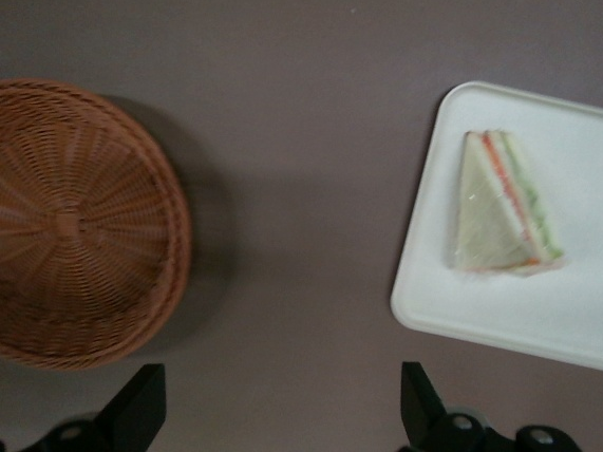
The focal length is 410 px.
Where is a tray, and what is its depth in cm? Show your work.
Pixel: (591, 294)
Edges: (530, 353), (584, 106)
Apparent span = sqrt((584 - 530)^2 + (353 - 106)^2) = 253 px
True span ≈ 27.1 cm
Depth = focal length * true span / apparent span = 410 * 27.1 / 253 = 43.9 cm
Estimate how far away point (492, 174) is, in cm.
38.1
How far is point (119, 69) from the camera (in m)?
0.42
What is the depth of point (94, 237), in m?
0.43
